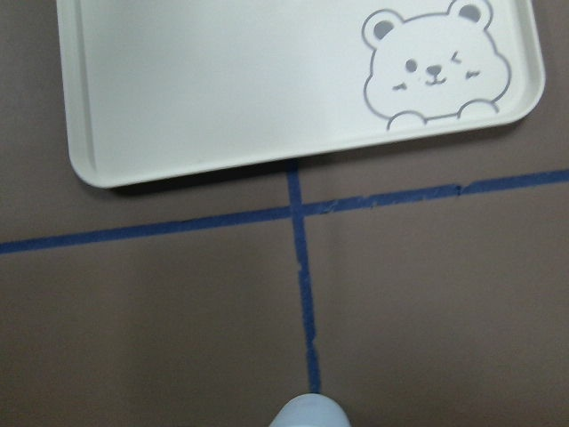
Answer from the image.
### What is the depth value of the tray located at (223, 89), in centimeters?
approx. 34.5 cm

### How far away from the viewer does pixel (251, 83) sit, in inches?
approx. 13.5 in

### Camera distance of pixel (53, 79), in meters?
approx. 0.365 m

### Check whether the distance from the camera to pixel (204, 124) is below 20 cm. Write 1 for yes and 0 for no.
0

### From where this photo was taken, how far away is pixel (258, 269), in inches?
approx. 13.1 in

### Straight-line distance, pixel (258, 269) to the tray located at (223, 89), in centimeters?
approx. 15.3 cm

